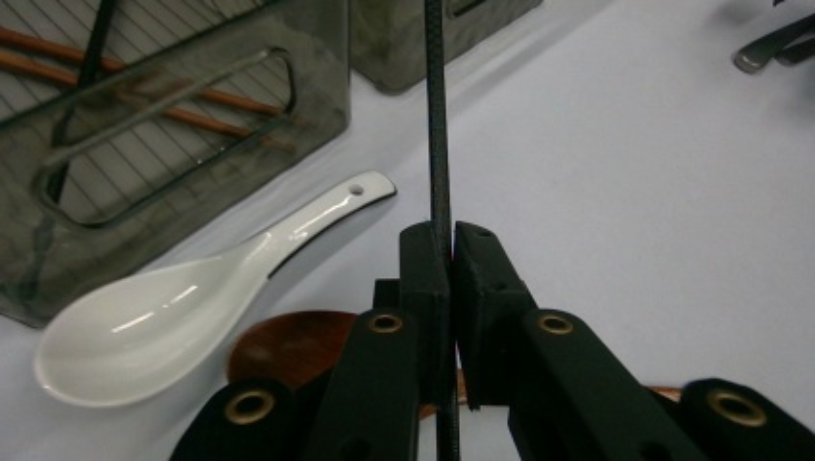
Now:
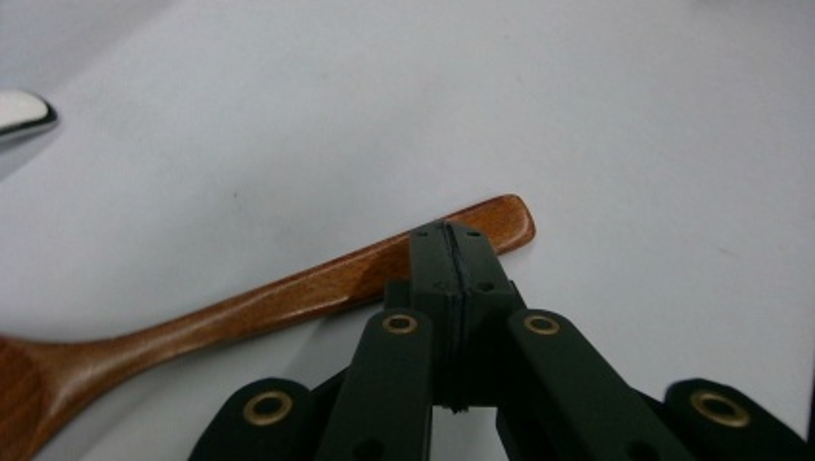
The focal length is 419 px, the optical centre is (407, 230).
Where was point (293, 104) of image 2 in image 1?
[536, 201]
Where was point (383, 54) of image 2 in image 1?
[593, 172]
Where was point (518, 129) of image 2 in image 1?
[691, 241]
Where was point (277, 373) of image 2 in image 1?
hidden
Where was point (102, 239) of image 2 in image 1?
hidden
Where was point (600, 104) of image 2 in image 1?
[753, 230]
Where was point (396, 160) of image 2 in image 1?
[607, 251]
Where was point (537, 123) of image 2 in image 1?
[705, 238]
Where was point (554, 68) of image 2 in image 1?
[717, 197]
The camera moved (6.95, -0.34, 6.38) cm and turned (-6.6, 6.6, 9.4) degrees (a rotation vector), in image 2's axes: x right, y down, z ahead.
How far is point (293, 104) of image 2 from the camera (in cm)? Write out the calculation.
In image 1: (536, 201)
Lens distortion: small
Corrected for the turn = (536, 201) rotated by (6.6, -6.6, -9.4) degrees = (476, 137)
Parallax in x = 476 - 293 = 183 px
Pixels from centre = 476 - 407 = 69 px
Depth = (focal length * move right - pixels from centre * move ahead) / parallax = (419 * 6.95 - 69 * 6.38) / 183 = (2912.05 - 440.22) / 183 = 2471.83 / 183 = 13.5 cm
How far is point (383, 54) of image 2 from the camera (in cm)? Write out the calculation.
In image 1: (593, 172)
Lens distortion: small
Corrected for the turn = (593, 172) rotated by (6.6, -6.6, -9.4) degrees = (527, 100)
Parallax in x = 527 - 383 = 144 px
Pixels from centre = 527 - 407 = 120 px
Depth = (focal length * move right - pixels from centre * move ahead) / parallax = (419 * 6.95 - 120 * 6.38) / 144 = (2912.05 - 765.6) / 144 = 2146.45 / 144 = 14.9 cm
